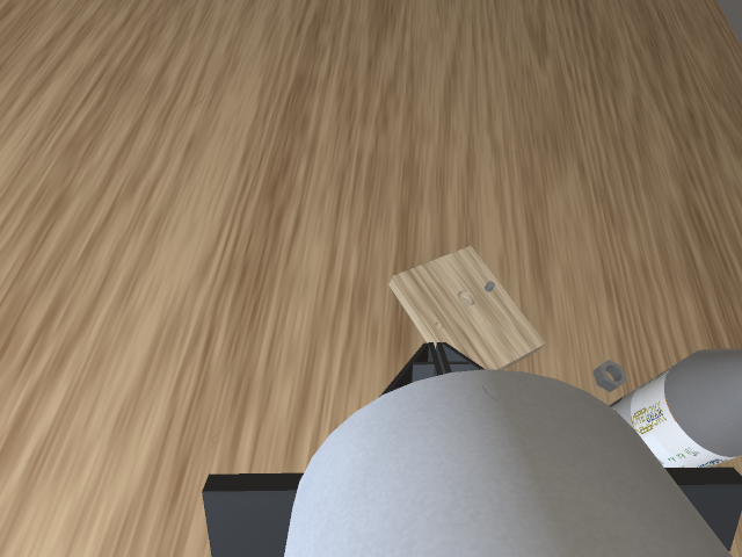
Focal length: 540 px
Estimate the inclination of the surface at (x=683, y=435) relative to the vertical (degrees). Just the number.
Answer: 1
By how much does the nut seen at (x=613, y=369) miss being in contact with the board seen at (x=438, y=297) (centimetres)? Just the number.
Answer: 4.4
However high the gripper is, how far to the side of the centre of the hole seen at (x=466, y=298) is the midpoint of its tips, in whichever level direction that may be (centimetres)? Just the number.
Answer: 16.5
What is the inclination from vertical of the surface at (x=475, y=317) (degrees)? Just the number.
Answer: 90
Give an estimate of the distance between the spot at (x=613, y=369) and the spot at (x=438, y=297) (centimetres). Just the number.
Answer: 14.3
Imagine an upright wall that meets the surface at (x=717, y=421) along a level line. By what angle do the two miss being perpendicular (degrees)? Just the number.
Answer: 65
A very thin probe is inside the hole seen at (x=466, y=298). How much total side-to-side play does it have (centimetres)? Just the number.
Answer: 1.4
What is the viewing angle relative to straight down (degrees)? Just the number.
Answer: 36
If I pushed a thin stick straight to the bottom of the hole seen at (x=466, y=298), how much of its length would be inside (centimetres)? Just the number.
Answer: 0.9
